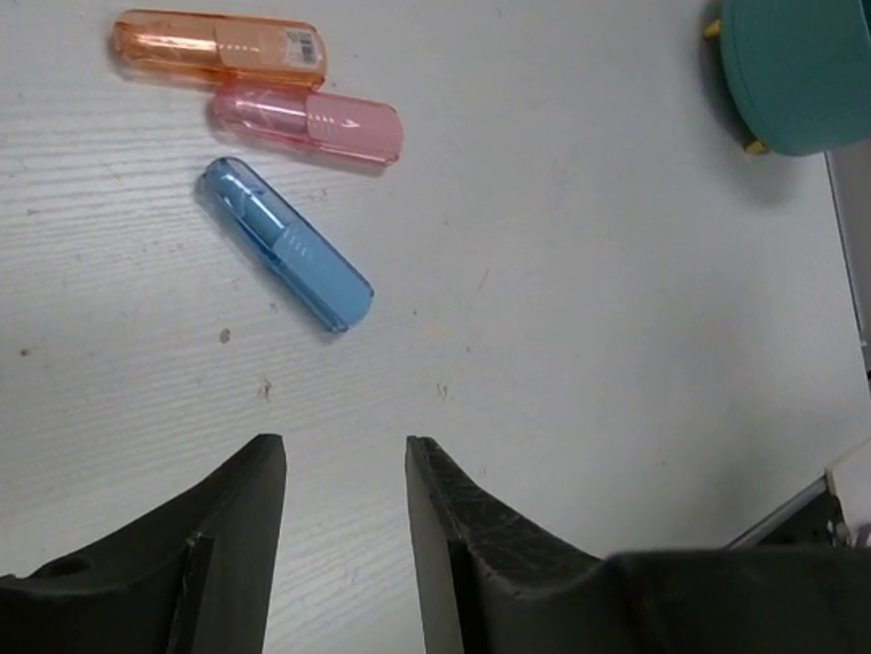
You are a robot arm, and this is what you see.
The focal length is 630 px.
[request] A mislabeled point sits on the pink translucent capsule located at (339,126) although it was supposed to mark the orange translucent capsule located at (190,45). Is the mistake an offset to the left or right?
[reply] Right
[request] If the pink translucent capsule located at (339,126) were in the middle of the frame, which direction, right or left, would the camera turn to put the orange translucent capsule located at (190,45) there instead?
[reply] Left
